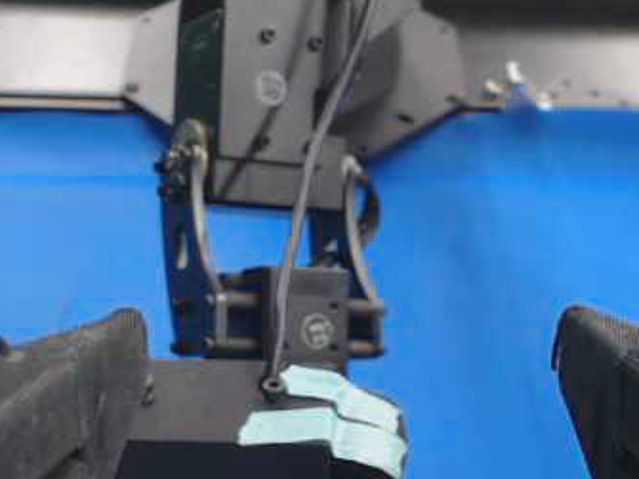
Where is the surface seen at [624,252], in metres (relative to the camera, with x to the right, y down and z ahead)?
(0.164, 0.007, 0.649)

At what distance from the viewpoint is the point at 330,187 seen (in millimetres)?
370

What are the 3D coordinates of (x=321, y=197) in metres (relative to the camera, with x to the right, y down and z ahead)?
(0.001, -0.013, 0.368)

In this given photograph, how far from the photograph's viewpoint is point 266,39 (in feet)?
1.215

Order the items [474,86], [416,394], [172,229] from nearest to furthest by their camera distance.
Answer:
[172,229] < [416,394] < [474,86]

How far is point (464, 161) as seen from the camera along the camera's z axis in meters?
0.704

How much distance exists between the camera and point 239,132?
35.9 cm

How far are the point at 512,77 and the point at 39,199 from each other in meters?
0.294

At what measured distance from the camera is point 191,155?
0.351 m

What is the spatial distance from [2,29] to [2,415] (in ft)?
2.417

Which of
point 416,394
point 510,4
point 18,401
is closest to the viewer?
point 18,401

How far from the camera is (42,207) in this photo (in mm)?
661

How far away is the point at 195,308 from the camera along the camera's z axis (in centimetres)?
33.6

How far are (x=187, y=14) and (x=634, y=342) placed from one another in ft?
0.895

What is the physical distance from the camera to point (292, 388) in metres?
0.303

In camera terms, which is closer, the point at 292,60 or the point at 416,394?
the point at 292,60

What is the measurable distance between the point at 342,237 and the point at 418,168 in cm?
33.7

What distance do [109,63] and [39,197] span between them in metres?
0.150

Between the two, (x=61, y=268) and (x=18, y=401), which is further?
(x=61, y=268)

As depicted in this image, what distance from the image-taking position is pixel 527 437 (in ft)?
1.787

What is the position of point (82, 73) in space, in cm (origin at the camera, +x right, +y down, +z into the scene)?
(-15.0, -10.5, 77.5)

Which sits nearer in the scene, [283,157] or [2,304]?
[283,157]

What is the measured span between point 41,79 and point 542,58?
12.85 inches
